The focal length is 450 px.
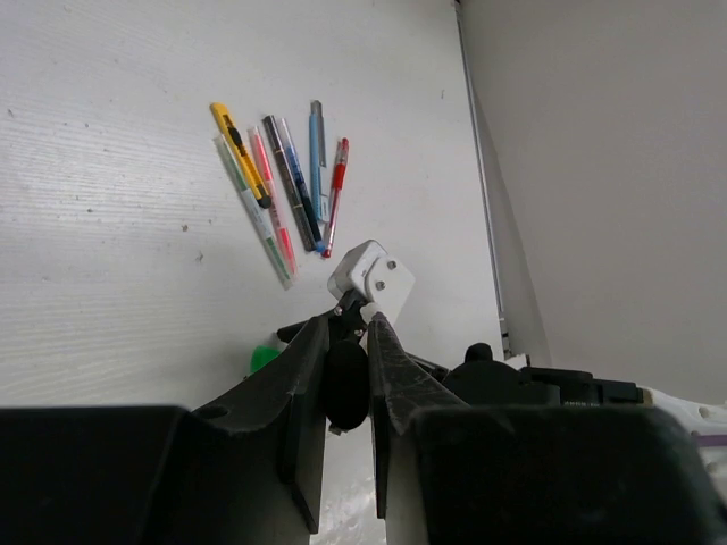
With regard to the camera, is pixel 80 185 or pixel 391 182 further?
pixel 391 182

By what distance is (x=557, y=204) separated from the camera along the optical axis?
0.806 meters

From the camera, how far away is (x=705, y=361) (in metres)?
0.688

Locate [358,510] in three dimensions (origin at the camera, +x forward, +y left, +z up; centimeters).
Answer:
(46.6, 0.9, -24.4)

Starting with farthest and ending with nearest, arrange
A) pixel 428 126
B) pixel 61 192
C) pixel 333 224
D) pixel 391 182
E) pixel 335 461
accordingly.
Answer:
1. pixel 428 126
2. pixel 391 182
3. pixel 333 224
4. pixel 335 461
5. pixel 61 192

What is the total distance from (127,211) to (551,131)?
736mm

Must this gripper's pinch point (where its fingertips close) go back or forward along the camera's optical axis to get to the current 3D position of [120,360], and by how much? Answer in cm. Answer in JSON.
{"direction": "forward", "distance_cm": 16.4}

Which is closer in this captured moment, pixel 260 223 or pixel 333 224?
pixel 260 223

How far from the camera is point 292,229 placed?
45.1 centimetres

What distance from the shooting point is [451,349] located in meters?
0.655

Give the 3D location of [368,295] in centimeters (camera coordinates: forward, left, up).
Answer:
(26.8, -0.1, -1.0)

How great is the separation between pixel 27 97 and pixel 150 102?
0.083 meters

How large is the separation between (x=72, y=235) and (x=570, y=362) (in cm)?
78.1

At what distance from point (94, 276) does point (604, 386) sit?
36.1 cm

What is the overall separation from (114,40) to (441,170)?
47.5cm

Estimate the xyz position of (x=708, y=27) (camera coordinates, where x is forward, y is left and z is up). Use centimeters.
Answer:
(67.2, -52.0, 38.2)

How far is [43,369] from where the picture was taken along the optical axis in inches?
10.99

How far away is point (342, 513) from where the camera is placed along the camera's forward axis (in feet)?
1.474

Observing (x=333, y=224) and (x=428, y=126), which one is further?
(x=428, y=126)

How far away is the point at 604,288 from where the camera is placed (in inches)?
30.11

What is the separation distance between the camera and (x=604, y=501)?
3.0 cm

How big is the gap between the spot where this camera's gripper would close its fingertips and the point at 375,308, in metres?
0.119

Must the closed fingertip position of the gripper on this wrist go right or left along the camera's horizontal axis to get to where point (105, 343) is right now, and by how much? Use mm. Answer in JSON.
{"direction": "left", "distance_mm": 177}

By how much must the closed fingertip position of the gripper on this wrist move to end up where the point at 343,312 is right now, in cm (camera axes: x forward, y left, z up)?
(13.1, 0.9, -0.5)

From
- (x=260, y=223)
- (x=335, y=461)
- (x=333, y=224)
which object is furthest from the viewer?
(x=333, y=224)

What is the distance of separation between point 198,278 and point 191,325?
0.127 ft

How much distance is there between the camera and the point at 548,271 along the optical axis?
0.820m
